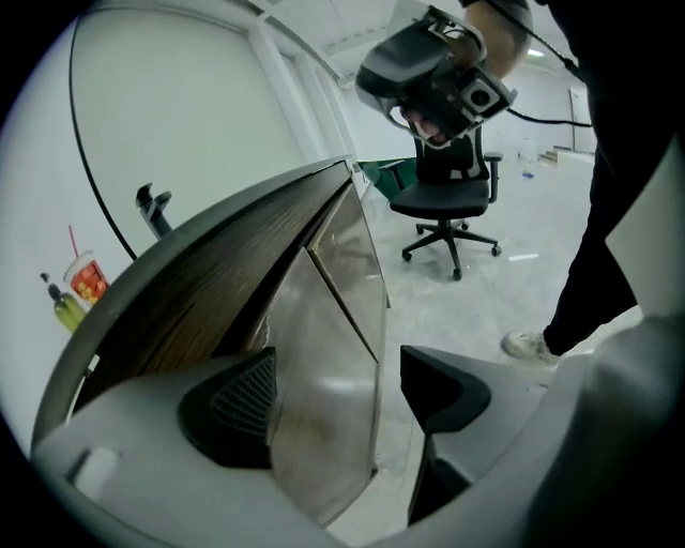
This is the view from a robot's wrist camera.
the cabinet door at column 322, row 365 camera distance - 0.189 metres
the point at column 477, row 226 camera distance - 1.053 metres
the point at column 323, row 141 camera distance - 1.891 metres
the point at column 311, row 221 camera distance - 0.243 metres
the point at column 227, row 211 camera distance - 0.093 metres
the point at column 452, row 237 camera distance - 0.884 metres
